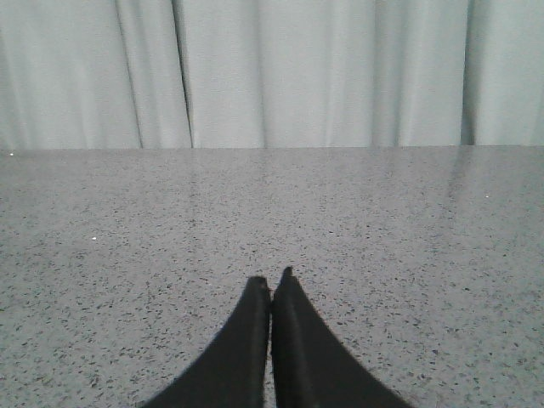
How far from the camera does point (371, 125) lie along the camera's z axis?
0.61 meters

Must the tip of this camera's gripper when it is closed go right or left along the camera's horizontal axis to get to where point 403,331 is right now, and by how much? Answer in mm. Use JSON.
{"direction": "right", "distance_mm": 77}

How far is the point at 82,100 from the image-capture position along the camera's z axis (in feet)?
1.88

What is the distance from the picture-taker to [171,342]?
23.9 cm

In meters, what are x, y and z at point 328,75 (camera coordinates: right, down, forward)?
(0.076, -0.152, 0.570)

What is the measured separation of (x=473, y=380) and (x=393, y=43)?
0.47 m

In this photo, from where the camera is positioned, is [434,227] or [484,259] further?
[434,227]

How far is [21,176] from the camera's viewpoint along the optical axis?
497 millimetres

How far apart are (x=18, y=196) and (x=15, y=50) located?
0.764ft

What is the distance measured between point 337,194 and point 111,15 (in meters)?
0.37

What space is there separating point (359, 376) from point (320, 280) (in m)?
0.23

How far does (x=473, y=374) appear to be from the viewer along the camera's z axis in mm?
218

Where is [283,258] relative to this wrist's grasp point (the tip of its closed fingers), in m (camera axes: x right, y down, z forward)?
(0.009, 0.022, 0.208)

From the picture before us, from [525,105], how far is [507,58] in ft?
0.25

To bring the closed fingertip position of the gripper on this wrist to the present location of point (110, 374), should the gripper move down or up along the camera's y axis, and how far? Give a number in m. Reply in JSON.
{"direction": "down", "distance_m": 0.064}

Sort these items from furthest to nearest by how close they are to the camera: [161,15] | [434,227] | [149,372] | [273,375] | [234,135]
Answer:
[234,135], [161,15], [434,227], [149,372], [273,375]

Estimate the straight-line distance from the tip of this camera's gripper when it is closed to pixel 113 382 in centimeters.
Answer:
14.2

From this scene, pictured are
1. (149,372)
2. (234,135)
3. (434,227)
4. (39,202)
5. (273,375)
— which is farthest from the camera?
(234,135)

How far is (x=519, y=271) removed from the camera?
1.014ft

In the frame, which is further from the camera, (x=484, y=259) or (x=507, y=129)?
(x=507, y=129)

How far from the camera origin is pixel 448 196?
0.44m

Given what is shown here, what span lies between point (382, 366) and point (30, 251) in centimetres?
27.9

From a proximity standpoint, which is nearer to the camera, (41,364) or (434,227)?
(41,364)

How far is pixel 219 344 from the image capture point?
7.9cm

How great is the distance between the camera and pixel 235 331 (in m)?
0.08

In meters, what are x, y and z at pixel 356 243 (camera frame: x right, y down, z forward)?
(0.069, 0.047, 0.347)

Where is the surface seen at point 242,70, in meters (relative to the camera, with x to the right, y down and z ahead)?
(-0.041, -0.159, 0.569)
